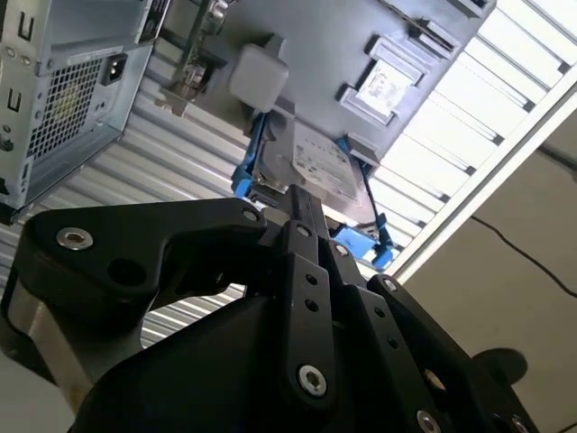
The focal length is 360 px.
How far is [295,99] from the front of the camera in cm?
33.4

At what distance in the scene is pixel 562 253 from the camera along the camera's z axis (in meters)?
1.43

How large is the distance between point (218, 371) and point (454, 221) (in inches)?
15.89

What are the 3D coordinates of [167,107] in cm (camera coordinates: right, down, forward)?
(-7.6, -6.8, 22.4)

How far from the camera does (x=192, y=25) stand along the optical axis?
0.31 metres

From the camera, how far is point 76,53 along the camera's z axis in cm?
19.4

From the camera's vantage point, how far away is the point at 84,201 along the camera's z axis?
403 millimetres

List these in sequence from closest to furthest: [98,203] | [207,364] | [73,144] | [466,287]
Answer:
[207,364], [73,144], [98,203], [466,287]

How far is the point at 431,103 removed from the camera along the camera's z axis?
343mm

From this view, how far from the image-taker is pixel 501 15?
11.99 inches

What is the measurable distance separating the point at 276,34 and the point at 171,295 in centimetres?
27.7

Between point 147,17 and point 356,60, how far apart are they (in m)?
0.17

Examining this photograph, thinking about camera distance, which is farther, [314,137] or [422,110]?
[422,110]

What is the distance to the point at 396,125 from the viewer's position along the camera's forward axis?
34.4 centimetres

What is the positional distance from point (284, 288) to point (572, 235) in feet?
5.62

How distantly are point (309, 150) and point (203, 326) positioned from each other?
235 millimetres

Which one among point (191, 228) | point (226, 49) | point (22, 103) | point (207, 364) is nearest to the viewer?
point (207, 364)

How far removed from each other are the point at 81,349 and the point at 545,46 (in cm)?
40.9

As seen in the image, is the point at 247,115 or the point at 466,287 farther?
the point at 466,287

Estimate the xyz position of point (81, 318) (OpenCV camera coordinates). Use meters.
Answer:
(-0.039, 0.020, 0.067)

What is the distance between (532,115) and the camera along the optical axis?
34.8cm

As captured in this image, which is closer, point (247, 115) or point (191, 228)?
point (191, 228)

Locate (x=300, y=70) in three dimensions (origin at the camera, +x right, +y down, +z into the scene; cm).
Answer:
(1.2, -13.1, 32.1)
